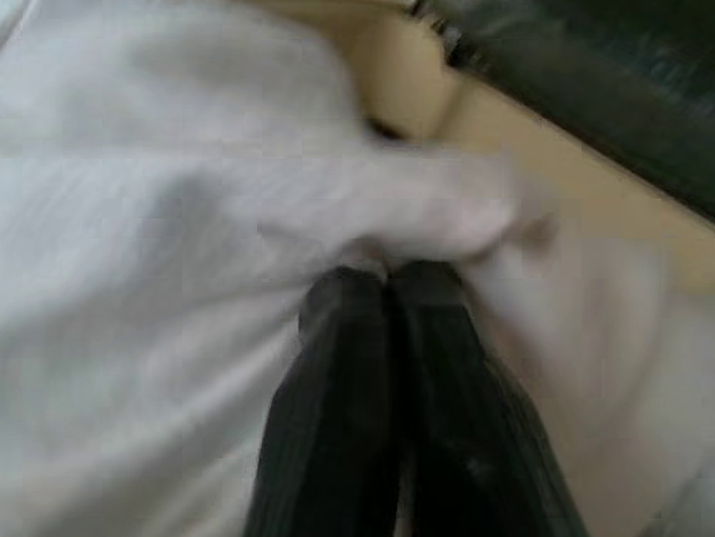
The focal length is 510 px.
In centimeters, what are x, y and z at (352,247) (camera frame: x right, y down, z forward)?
(-0.1, -0.3, 8.5)

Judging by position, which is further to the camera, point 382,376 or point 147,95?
point 147,95

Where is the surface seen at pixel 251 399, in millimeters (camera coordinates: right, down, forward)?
(-18, 22, 88)

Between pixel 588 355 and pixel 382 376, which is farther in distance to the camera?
pixel 588 355

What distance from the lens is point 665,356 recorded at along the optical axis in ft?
0.329

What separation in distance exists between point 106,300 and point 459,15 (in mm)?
404

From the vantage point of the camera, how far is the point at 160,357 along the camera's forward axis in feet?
0.276

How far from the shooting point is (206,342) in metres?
0.086

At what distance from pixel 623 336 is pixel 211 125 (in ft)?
0.297

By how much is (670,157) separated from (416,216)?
349 millimetres

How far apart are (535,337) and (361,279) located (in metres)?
0.033

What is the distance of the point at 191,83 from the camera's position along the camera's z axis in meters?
0.109

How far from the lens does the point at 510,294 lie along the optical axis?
3.46 inches

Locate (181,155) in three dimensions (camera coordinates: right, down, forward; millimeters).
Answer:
(-30, -19, 84)

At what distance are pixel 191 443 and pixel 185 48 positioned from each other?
8.5cm

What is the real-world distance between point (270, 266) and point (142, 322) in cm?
2.3

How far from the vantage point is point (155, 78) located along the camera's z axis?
0.106 m

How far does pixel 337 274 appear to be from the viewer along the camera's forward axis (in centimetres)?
7.9

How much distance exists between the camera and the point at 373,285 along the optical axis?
77 millimetres

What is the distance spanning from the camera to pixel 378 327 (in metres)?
0.070

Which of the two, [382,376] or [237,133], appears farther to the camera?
[237,133]
